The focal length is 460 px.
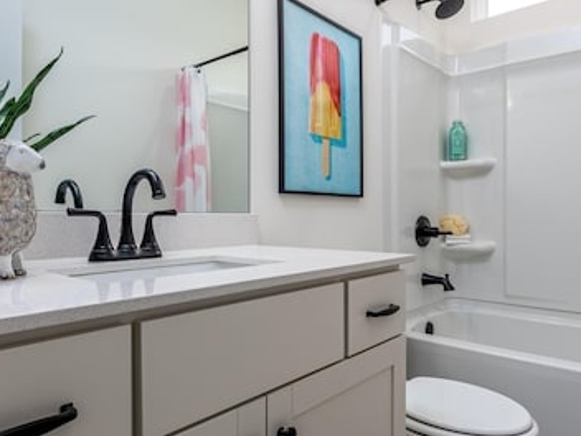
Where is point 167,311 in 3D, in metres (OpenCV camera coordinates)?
(-0.16, 0.12, 0.63)

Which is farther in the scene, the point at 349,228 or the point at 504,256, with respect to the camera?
the point at 504,256

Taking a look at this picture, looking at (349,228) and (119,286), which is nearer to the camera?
(119,286)

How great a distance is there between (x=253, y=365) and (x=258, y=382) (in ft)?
0.10

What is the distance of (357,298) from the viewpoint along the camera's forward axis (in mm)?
942

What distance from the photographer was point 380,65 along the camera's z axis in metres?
2.00

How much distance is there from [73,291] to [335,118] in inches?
50.4

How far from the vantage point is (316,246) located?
1673 millimetres

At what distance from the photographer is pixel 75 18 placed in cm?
108

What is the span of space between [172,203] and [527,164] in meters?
1.80

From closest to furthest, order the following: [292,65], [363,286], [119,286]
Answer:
[119,286], [363,286], [292,65]

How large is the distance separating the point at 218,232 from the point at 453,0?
1.50 m

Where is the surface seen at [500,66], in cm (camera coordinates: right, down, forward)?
(109, -78, 230)

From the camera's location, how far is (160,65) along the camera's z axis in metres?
1.23

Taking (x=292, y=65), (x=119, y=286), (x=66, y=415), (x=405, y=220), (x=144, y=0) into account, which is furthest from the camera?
(x=405, y=220)

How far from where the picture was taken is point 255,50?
4.80 ft

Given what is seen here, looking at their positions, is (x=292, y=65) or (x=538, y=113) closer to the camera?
(x=292, y=65)

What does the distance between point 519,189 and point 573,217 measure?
0.28 metres

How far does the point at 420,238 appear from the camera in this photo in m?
2.18

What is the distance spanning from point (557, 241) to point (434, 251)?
576 millimetres

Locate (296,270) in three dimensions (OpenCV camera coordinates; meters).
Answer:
(0.01, 0.09, 0.82)

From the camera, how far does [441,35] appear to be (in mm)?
2531

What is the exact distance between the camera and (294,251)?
4.09 ft
